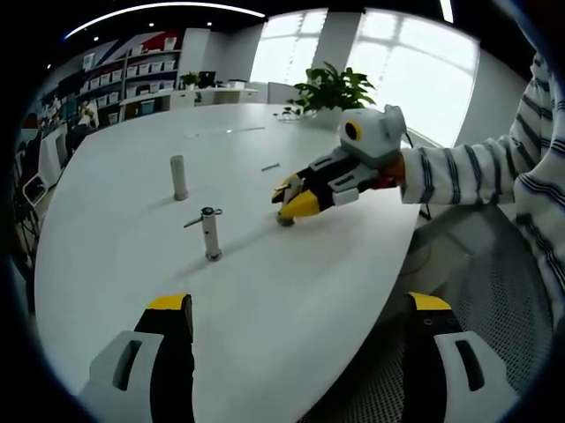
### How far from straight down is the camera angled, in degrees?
52 deg

